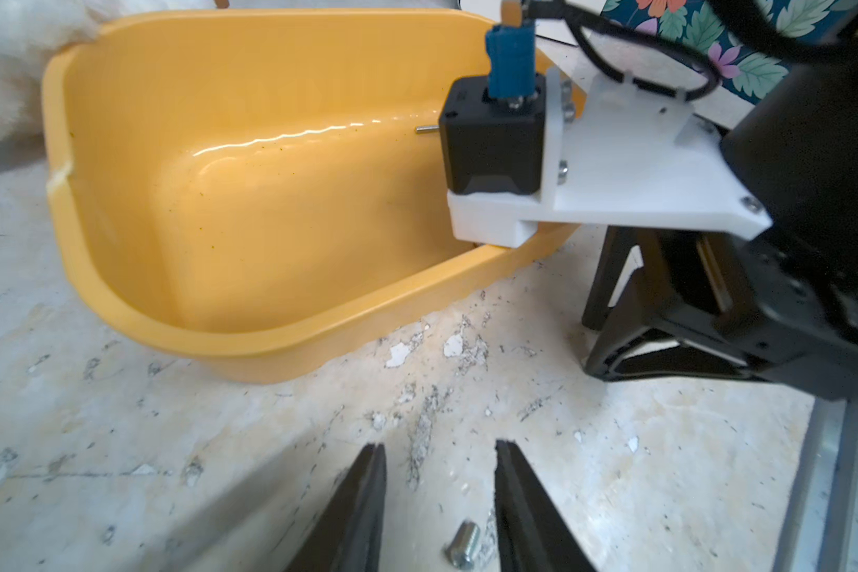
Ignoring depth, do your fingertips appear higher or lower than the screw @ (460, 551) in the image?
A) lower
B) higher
B)
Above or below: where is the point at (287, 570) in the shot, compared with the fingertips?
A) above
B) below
B)
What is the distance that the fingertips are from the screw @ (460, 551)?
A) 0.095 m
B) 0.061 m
B)
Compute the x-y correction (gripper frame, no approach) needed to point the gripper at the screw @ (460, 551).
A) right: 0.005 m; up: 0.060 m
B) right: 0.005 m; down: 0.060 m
B)
